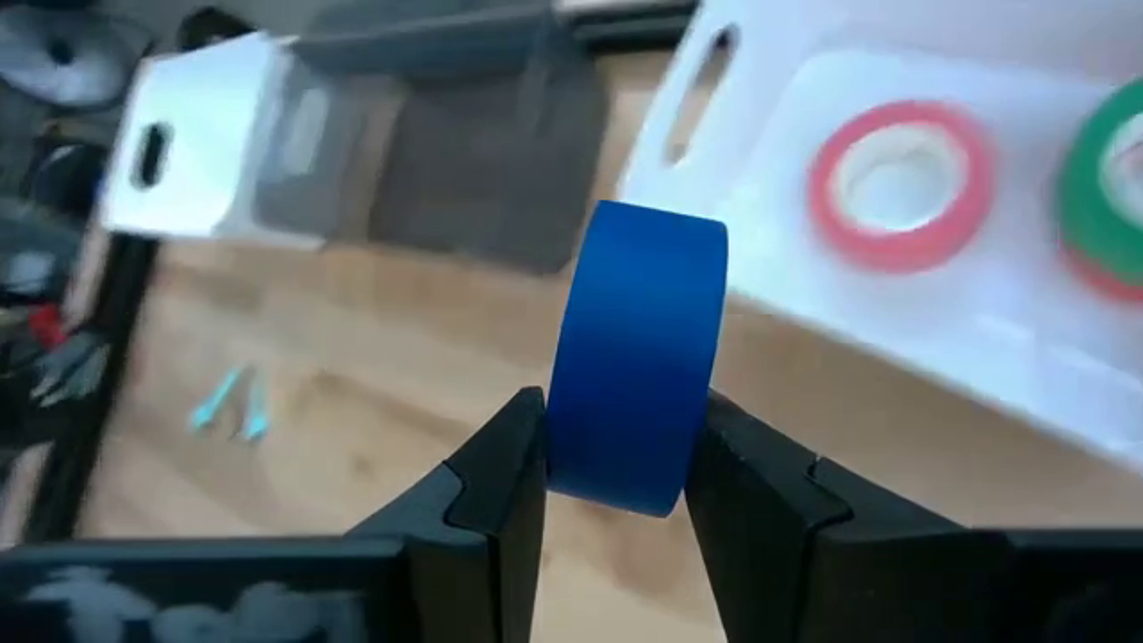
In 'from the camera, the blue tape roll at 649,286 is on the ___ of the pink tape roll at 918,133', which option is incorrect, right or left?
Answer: right
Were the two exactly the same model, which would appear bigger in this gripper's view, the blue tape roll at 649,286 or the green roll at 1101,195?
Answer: the blue tape roll
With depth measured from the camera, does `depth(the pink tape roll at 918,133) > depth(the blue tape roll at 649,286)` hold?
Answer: yes
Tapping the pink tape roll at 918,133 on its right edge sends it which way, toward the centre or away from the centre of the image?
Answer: toward the centre
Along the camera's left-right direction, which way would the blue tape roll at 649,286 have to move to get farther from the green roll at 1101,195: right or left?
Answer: left
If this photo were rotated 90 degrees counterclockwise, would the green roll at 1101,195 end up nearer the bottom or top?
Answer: top
